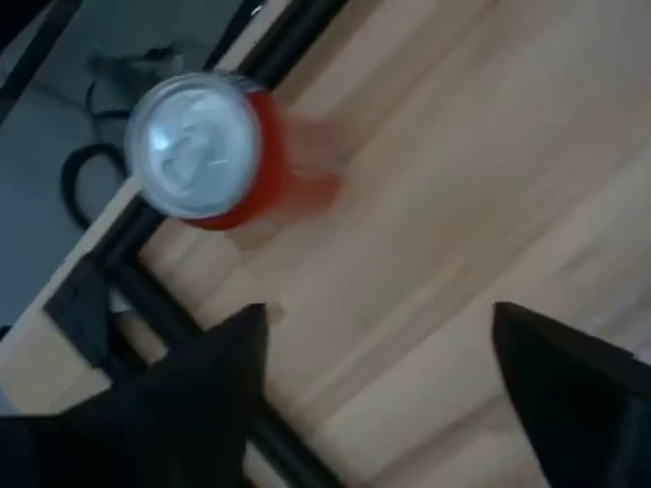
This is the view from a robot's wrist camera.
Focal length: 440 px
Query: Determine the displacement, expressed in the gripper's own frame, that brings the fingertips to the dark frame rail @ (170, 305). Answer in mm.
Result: It's 126 mm to the left, 86 mm down and 176 mm forward.
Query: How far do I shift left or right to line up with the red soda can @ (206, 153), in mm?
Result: Close to 59 mm to the left.
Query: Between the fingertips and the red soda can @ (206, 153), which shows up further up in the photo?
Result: The red soda can @ (206, 153) is further up in the photo.
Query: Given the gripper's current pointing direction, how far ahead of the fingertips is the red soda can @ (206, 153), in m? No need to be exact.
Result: Still 0.07 m.
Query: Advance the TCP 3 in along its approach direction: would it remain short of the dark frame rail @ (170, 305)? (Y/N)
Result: Y
